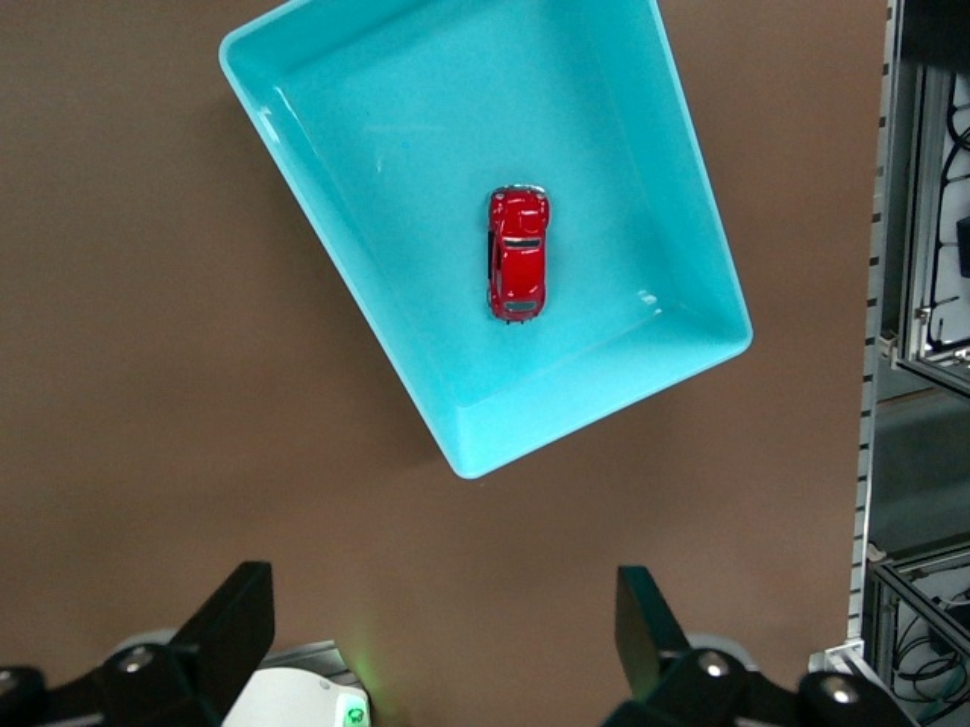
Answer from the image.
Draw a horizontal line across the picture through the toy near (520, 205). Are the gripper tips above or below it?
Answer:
below
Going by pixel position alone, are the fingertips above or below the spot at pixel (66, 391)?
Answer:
below
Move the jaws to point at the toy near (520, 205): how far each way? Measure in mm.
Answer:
right 37 millimeters, then up 145 millimeters
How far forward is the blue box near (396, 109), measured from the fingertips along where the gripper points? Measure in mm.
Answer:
approximately 293 millimeters
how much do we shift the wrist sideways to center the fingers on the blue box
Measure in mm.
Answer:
left 54 millimeters
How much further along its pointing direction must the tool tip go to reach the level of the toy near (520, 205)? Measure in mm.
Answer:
approximately 282 millimeters
